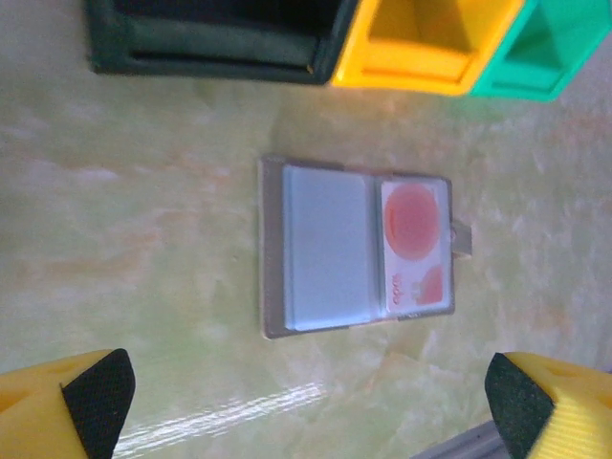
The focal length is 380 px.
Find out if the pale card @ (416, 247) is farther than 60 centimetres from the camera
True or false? False
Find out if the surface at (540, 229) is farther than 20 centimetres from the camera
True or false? True
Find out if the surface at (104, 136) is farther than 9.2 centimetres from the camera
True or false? True
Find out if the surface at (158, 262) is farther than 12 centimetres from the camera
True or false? True
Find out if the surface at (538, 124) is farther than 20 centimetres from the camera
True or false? True
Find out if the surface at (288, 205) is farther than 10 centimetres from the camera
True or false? True
